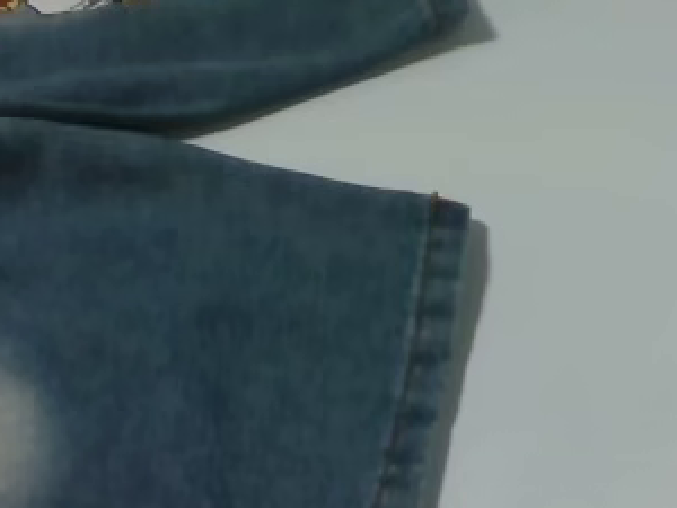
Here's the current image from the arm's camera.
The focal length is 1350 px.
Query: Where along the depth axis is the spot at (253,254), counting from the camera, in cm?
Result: 48 cm
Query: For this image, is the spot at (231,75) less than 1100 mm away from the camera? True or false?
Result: True
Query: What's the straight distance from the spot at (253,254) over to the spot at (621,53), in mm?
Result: 176 mm
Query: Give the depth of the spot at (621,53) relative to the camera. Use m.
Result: 0.54 m
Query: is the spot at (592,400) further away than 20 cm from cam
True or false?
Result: True
